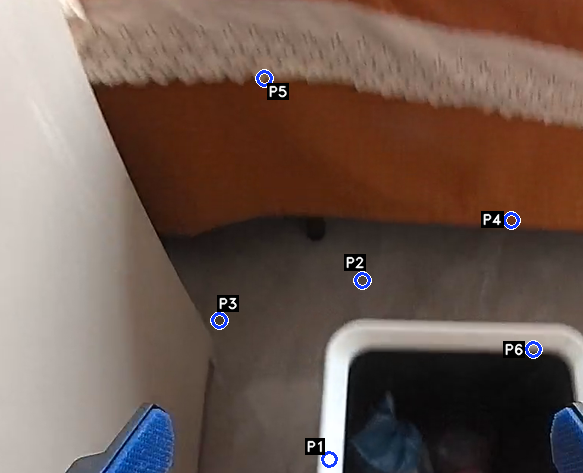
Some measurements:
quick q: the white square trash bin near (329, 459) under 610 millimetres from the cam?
yes

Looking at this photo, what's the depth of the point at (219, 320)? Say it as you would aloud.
six hundred eighty millimetres

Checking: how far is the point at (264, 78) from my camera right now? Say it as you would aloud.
four hundred twenty-five millimetres

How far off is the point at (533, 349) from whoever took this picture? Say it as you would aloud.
three hundred fifteen millimetres

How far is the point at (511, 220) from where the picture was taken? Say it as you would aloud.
five hundred seventy-nine millimetres

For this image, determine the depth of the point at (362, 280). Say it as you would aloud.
seven hundred two millimetres

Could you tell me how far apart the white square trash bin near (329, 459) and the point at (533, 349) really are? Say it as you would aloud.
one hundred seventy-six millimetres

